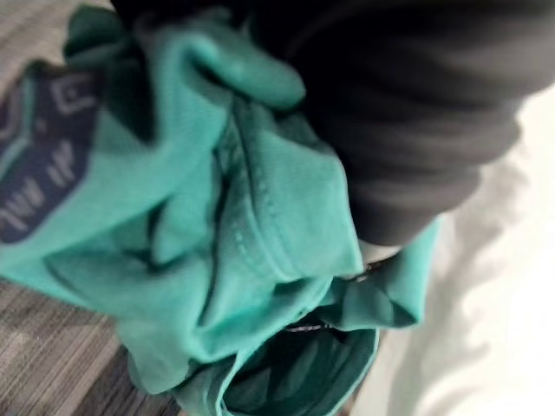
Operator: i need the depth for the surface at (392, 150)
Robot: 6.0 centimeters.
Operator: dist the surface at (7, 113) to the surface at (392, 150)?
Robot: 8.4 centimeters.
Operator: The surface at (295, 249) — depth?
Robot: 6.6 centimeters.
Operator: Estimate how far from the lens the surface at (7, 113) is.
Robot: 5.4 centimeters.
